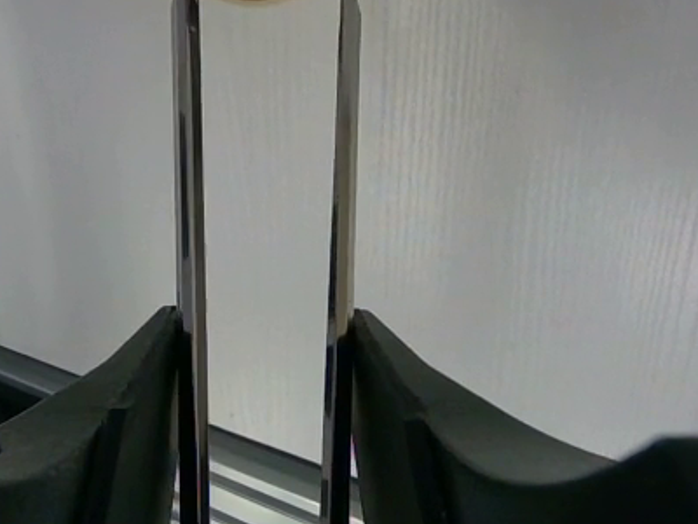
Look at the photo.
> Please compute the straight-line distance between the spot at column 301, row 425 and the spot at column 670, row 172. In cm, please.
20.6
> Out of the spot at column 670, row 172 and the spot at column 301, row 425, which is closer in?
spot at column 670, row 172
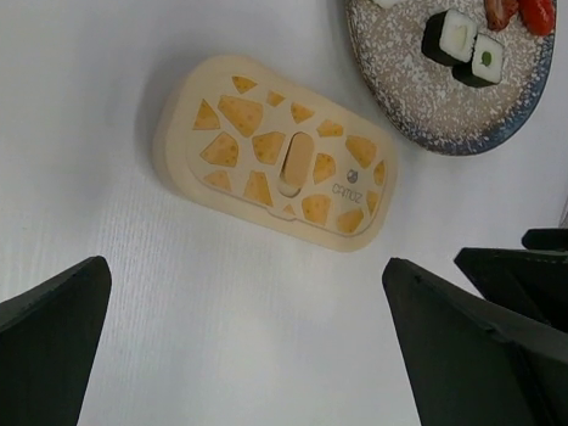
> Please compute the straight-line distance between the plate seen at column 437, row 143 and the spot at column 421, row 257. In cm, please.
11.1
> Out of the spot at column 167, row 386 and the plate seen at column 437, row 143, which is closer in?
spot at column 167, row 386
